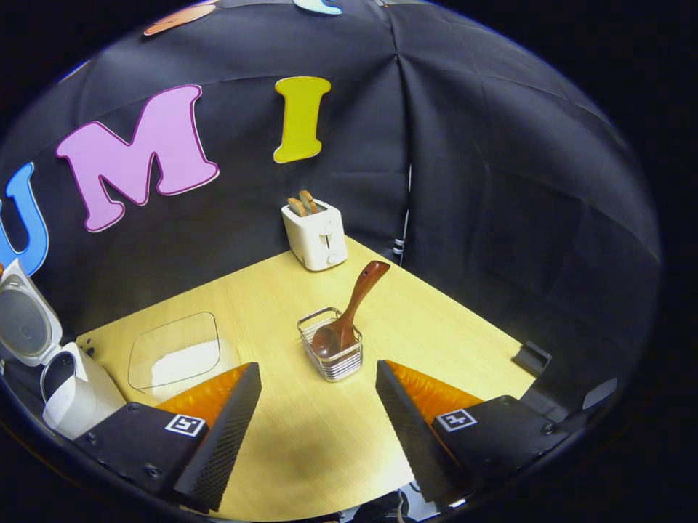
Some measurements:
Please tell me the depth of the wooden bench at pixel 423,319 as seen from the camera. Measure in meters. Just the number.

0.454

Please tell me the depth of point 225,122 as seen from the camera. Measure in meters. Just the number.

0.382

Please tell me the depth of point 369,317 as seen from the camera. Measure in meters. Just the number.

0.476

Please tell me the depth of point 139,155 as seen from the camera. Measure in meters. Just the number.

0.283

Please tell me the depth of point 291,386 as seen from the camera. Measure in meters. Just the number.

0.338

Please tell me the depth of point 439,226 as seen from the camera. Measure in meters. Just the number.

0.728

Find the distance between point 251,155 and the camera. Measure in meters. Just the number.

0.490

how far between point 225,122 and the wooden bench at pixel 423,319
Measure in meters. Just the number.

0.648

